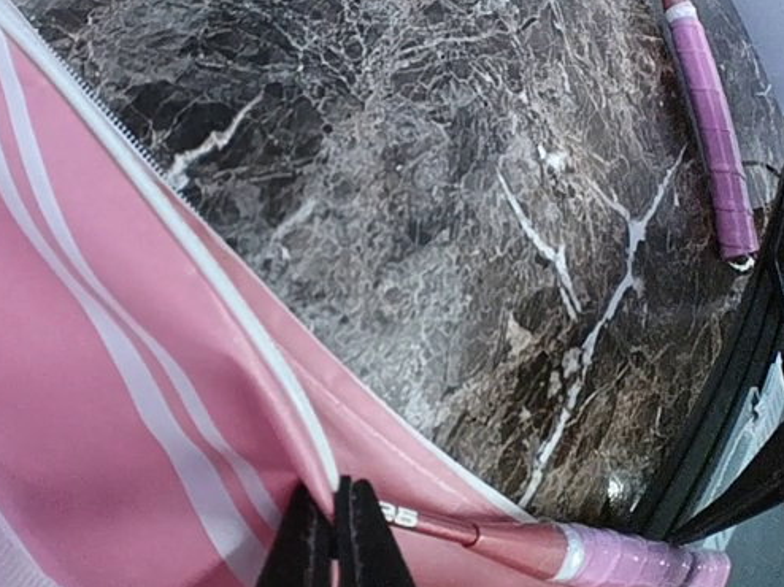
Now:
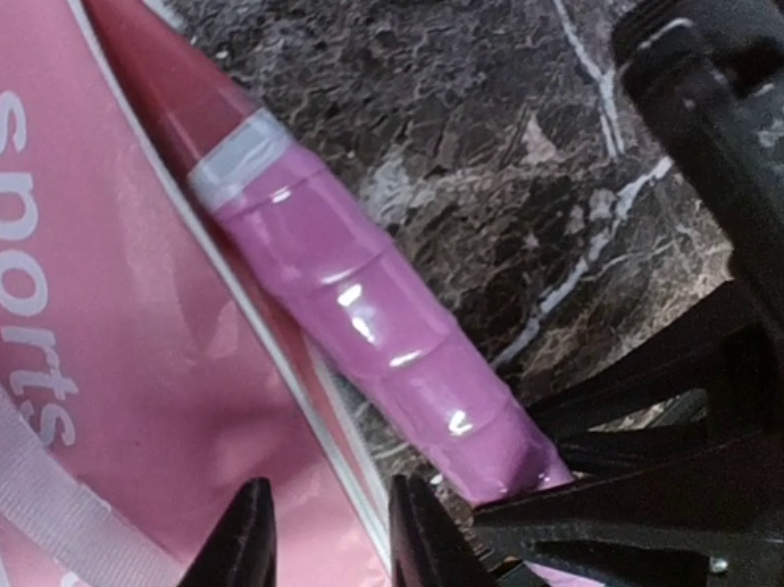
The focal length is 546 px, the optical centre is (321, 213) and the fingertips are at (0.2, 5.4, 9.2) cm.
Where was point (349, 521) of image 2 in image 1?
out of view
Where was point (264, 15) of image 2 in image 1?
[293, 305]
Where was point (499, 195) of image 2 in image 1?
[496, 390]
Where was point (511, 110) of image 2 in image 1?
[494, 317]
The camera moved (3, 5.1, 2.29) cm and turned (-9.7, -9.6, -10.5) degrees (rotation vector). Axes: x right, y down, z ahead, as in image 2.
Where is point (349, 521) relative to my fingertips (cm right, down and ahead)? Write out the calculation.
In image 1: out of view, so can't triangulate
Depth: about 12.0 cm
Right of the camera: about 0.7 cm
Down from the camera: about 7.6 cm
Offset = (right, down, depth) - fingertips = (0.7, 7.6, 12.0) - (0.2, 5.4, 9.2) = (0.5, 2.2, 2.8) cm
Between the fingers? no
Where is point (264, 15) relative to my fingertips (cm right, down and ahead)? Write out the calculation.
In image 1: (293, 305)
Lens distortion: small
With the camera's turn undone = (293, 305) rotated by (9.7, 9.6, 10.5) degrees = (376, 214)
Disparity in y = 214 - 15 = 199 px
Pixels from centre = 214 - 213 = 1 px
Depth = (focal length * move down - pixels from centre * move ahead) / disparity = (546 * 5.1 - 1 * 2.29) / 199 = (2784.6 - 2.29) / 199 = 2782.31 / 199 = 14.0 cm
Right of the camera: about -1.5 cm
Down from the camera: about -5.3 cm
Offset = (right, down, depth) - fingertips = (-1.5, -5.3, 14.0) - (0.2, 5.4, 9.2) = (-1.7, -10.7, 4.8) cm
Between the fingers? no
